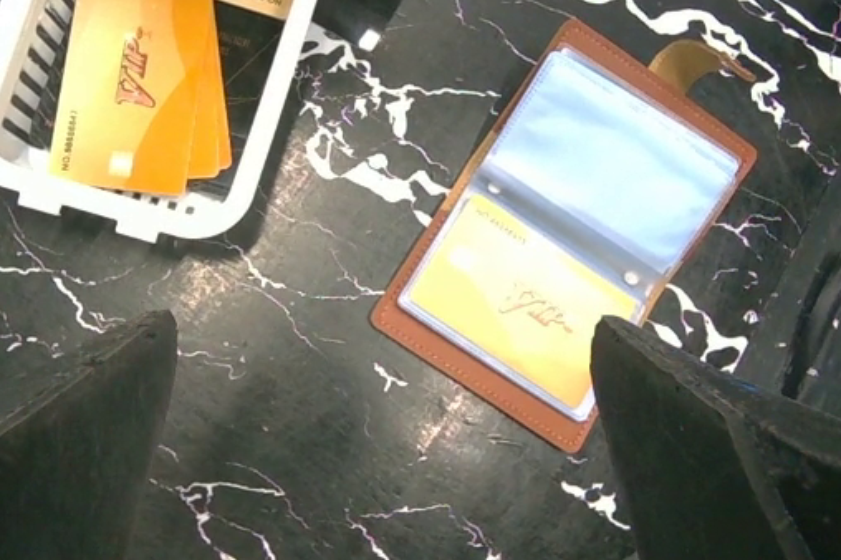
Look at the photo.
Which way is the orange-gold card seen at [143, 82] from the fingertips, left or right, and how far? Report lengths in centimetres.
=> Left: 9.8 centimetres
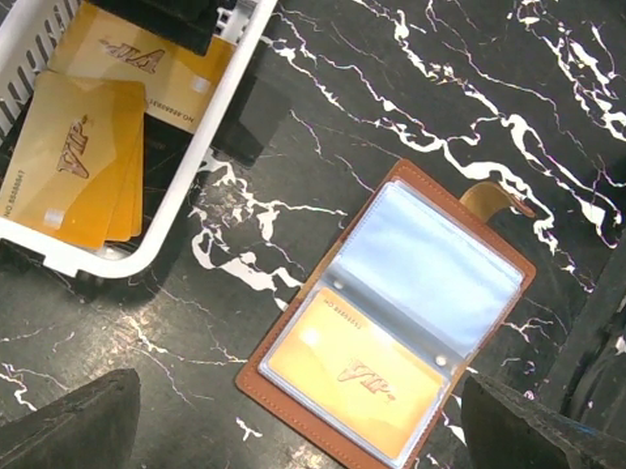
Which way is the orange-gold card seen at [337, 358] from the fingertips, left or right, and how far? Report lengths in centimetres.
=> Right: 1.9 centimetres
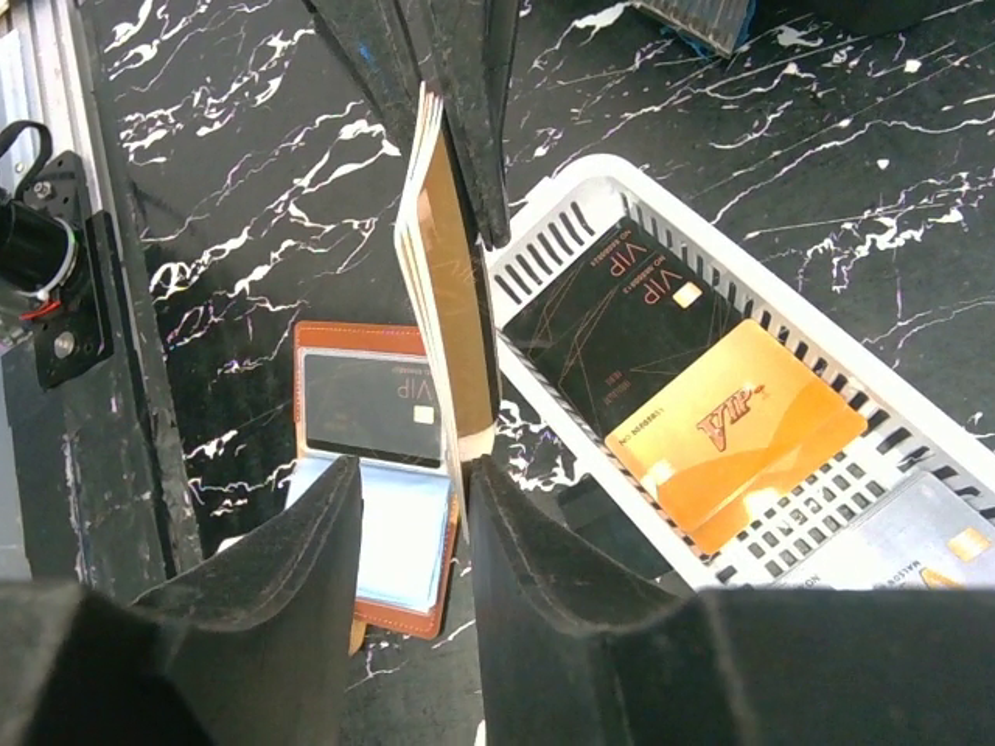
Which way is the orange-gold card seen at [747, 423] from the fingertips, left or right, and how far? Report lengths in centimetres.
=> Right: 14.4 centimetres
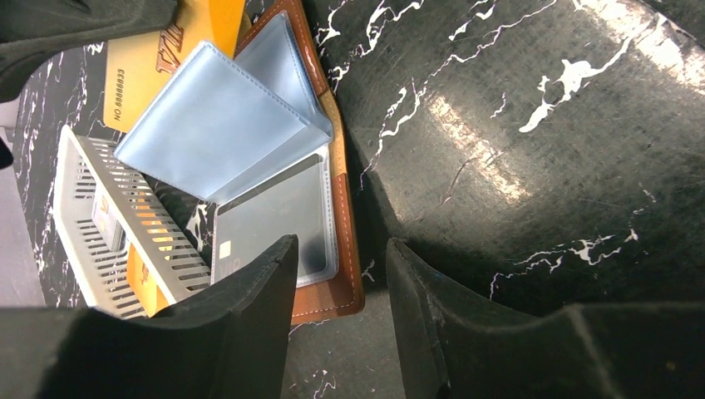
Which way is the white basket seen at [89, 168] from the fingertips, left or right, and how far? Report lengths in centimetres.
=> Left: 19.1 centimetres
